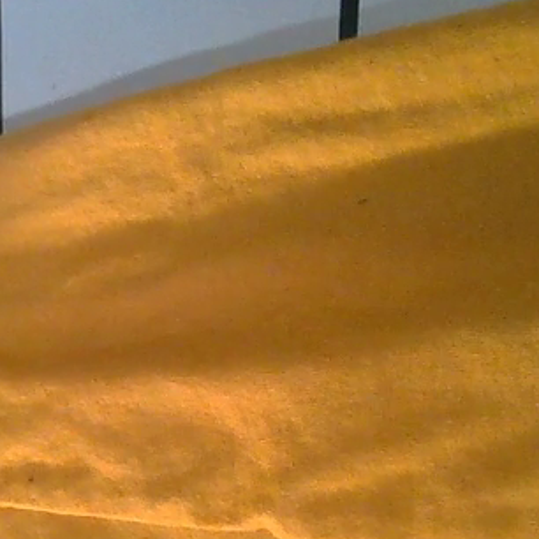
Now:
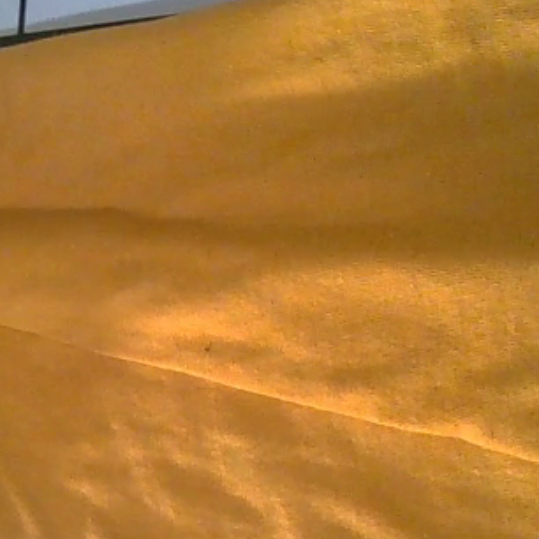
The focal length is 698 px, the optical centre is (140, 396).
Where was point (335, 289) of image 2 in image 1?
[129, 404]
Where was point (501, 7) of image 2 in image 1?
[222, 145]
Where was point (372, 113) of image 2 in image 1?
[133, 240]
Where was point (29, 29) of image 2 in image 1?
out of view
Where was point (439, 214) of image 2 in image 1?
[205, 328]
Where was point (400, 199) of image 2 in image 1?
[170, 317]
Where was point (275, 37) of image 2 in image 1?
[37, 173]
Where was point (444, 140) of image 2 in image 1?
[198, 261]
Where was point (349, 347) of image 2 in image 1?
[150, 457]
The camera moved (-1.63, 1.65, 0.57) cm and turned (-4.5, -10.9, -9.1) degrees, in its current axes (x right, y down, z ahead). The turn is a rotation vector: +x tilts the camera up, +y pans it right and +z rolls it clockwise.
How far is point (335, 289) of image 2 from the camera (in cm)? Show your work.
Match in image 1: (129, 404)
Lens distortion: small
With the camera's turn undone = (129, 404) rotated by (4.5, 10.9, 9.1) degrees = (266, 358)
Disparity in x = 266 - 335 = -69 px
Pixels from centre = 266 - 140 = 126 px
Depth = (focal length * move right - pixels from centre * move ahead) / disparity = (698 * (-1.63) - 126 * 0.57) / (-69) = (-1137.74 - 71.82) / (-69) = -1209.56 / (-69) = 17.5 cm
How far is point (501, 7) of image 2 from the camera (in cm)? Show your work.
Match in image 1: (222, 145)
Lens distortion: small
With the camera's turn undone = (222, 145) rotated by (4.5, 10.9, 9.1) degrees = (413, 96)
Disparity in y = 96 - 7 = 89 px
Pixels from centre = 96 - 396 = -300 px
Depth = (focal length * move down - pixels from centre * move ahead) / disparity = (698 * 1.65 - (-300) * 0.57) / 89 = (1151.7 - (-171)) / 89 = 1322.7 / 89 = 14.9 cm
